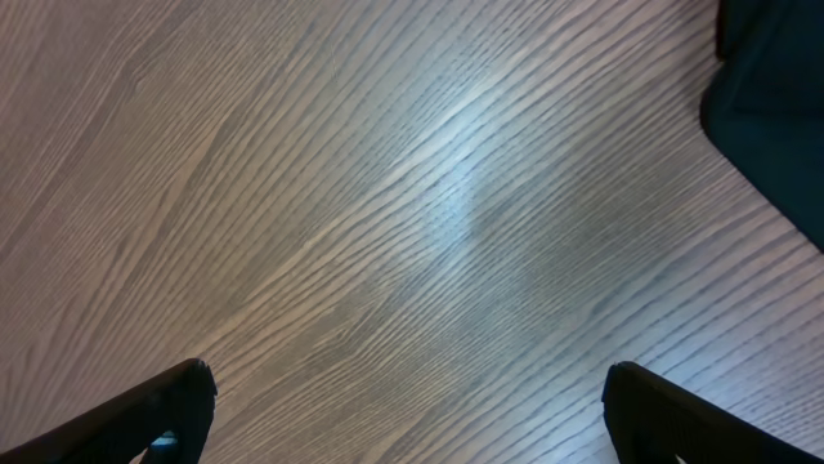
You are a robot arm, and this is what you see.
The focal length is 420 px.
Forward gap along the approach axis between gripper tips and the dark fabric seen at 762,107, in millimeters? 166 mm
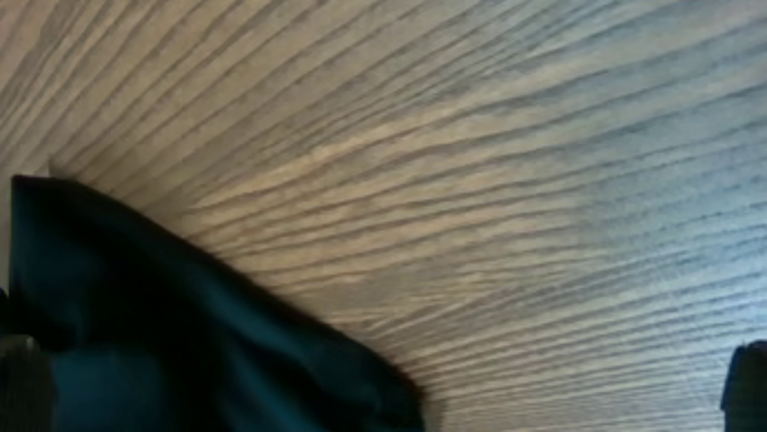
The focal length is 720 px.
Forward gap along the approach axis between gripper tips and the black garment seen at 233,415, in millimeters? 188 mm
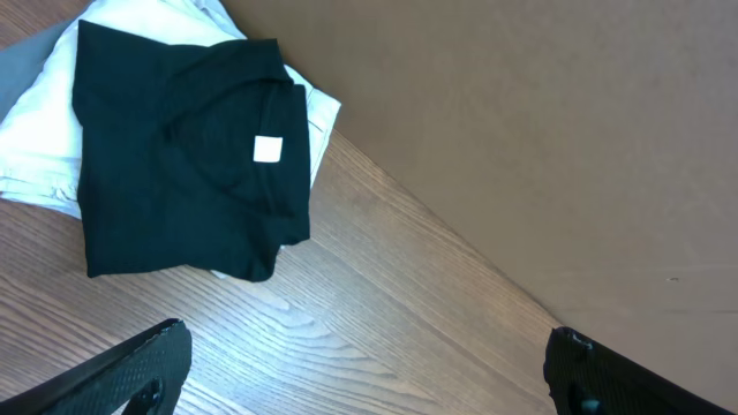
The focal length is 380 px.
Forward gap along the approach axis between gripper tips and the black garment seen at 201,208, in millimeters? 251 mm
